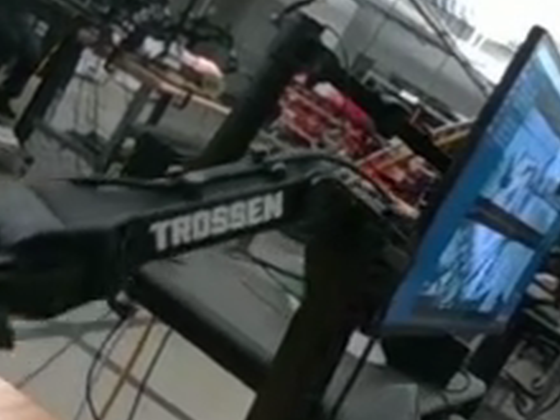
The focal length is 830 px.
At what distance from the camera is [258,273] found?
53.75 inches

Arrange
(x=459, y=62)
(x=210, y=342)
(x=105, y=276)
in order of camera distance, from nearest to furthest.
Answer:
(x=105, y=276) < (x=210, y=342) < (x=459, y=62)

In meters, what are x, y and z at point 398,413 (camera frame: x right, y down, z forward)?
(0.014, 0.024, 0.094)

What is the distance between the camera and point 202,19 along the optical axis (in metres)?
4.808

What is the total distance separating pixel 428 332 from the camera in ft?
3.663

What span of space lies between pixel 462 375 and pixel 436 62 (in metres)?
3.409

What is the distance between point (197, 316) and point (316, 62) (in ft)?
1.272

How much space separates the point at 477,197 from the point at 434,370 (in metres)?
0.377

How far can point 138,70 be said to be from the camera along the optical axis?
4.737 meters

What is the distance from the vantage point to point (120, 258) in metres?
0.485

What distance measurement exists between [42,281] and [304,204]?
18.0 cm

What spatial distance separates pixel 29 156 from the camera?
454.7cm

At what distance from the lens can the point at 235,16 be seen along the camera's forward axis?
15.844 feet

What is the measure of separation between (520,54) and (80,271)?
638 mm

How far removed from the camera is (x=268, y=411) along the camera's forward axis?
0.670m

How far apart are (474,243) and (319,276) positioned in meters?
0.512

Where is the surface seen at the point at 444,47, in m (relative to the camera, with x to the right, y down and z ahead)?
(0.905, -0.897, 4.536)

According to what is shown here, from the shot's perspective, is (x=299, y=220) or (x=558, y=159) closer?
(x=299, y=220)

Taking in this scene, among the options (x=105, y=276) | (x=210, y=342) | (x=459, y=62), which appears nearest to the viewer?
(x=105, y=276)

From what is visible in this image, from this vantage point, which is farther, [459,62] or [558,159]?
[459,62]

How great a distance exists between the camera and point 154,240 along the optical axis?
0.499 meters

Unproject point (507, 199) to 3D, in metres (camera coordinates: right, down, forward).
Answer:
(0.315, -0.016, 1.119)

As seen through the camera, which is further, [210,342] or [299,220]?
[210,342]
